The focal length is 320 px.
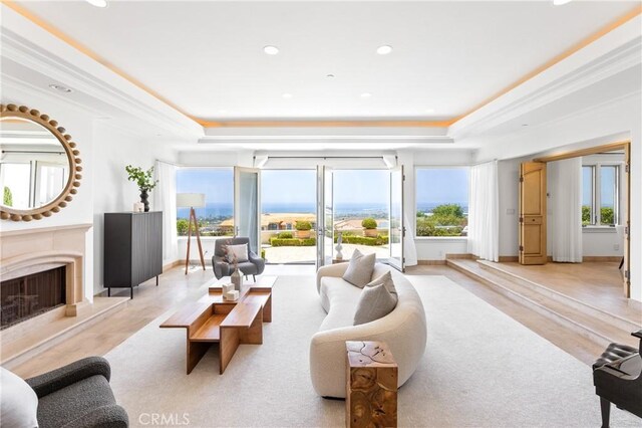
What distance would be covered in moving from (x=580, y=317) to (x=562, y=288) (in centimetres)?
91

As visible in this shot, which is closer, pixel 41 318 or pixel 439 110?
pixel 41 318

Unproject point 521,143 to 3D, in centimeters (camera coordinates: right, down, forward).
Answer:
(347, -123, 557)

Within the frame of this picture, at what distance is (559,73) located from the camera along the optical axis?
10.6 feet

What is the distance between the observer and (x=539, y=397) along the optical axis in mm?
2312

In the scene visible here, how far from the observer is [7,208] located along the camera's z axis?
9.99 feet

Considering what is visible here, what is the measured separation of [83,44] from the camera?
9.85 ft

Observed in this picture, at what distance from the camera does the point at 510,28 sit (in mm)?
2701

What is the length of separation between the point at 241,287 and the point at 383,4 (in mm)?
3162

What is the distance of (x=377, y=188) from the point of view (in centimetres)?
889

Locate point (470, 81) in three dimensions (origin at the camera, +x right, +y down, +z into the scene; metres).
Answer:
(1.82, -1.60, 3.90)

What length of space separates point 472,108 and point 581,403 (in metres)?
4.07

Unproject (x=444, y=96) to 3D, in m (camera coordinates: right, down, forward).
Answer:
(1.72, -1.63, 4.46)

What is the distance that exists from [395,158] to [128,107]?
505 centimetres

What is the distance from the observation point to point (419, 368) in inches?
107

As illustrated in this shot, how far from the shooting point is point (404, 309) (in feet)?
8.13

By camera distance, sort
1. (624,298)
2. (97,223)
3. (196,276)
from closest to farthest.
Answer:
(624,298), (97,223), (196,276)

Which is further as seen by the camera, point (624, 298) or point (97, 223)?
point (97, 223)

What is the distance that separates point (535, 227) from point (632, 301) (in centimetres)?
281

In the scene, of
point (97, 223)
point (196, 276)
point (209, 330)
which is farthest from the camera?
point (196, 276)

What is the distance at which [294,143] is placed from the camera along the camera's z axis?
6133 mm

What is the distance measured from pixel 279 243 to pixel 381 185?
3.68 meters

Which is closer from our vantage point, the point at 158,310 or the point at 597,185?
the point at 158,310
